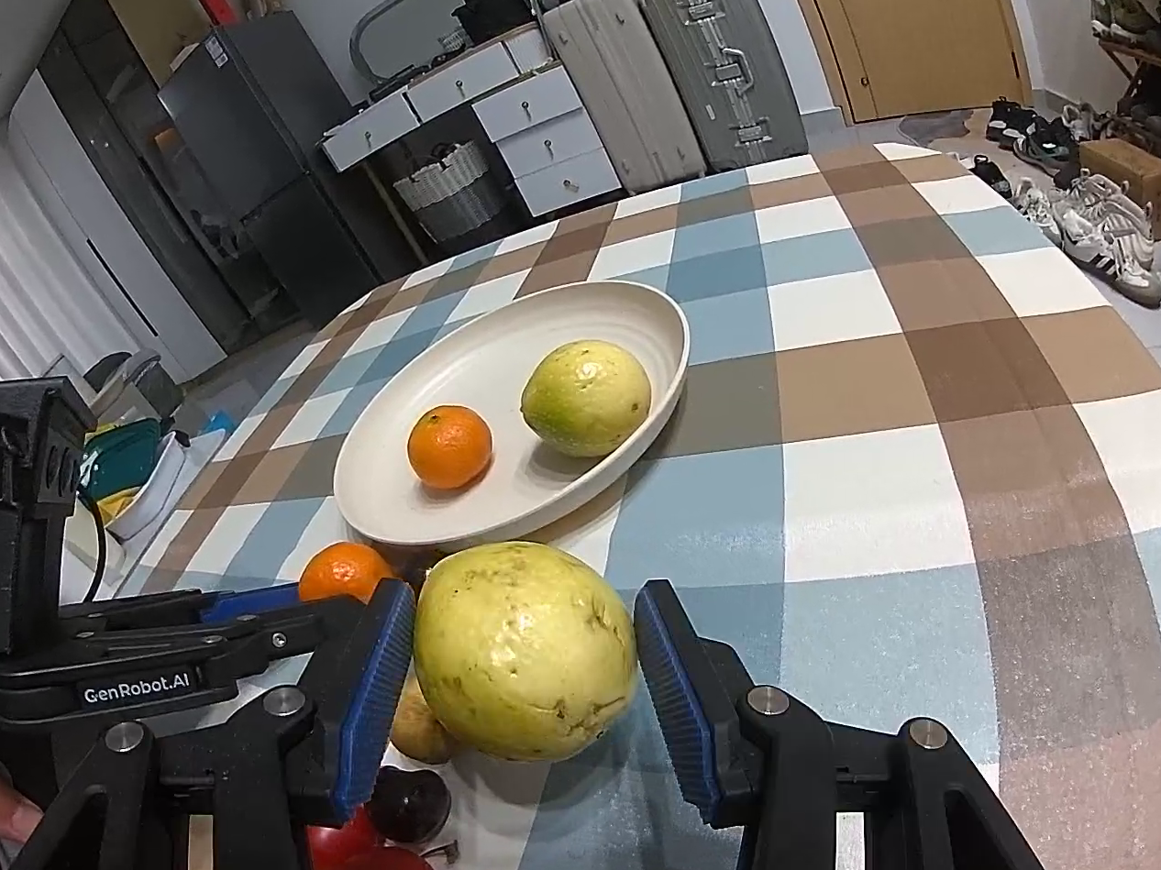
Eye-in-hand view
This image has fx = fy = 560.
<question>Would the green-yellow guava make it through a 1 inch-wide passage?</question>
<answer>nope</answer>
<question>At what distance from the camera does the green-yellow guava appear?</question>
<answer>8.5 inches</answer>
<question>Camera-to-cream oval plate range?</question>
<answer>13.6 inches</answer>
